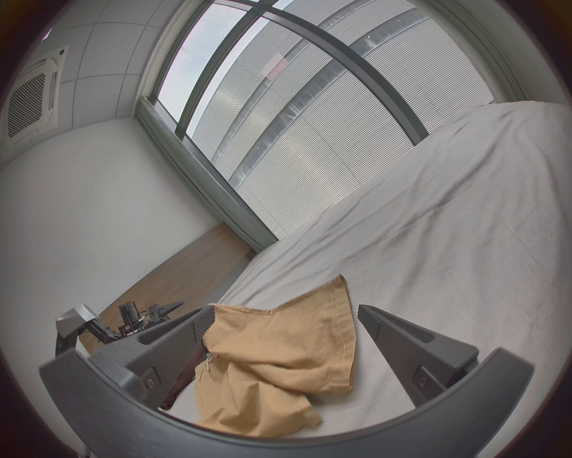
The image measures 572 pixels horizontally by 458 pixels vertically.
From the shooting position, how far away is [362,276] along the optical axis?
281 mm

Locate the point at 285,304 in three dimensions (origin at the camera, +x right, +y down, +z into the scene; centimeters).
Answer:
(-0.2, 19.8, 38.3)

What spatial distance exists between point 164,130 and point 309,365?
204.8 centimetres

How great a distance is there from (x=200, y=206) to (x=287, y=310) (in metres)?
1.473

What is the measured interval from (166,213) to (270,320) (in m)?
1.345

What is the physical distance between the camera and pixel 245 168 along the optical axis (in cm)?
129.8

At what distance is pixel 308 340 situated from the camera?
0.699 feet

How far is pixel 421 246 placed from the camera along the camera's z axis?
0.215 meters

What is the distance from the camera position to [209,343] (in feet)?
1.008

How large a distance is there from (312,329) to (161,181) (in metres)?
1.779

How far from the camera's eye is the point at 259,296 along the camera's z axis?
1.855 feet

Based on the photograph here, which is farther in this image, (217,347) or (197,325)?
(217,347)

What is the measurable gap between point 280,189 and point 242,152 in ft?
1.591

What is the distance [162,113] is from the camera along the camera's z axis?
1.265 m

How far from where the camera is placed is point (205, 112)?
117.5 centimetres

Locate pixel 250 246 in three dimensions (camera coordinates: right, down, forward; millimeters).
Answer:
(-353, 171, 1507)

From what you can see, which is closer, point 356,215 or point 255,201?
point 356,215

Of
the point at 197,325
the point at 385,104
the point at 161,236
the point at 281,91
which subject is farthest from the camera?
the point at 161,236

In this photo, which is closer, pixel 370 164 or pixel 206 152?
pixel 370 164

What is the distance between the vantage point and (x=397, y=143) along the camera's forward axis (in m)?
0.805

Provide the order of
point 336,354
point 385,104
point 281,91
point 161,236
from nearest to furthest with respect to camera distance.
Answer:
point 336,354, point 385,104, point 281,91, point 161,236

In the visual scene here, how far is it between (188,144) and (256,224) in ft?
3.763

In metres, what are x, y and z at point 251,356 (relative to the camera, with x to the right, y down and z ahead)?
(-0.062, 0.231, 0.228)
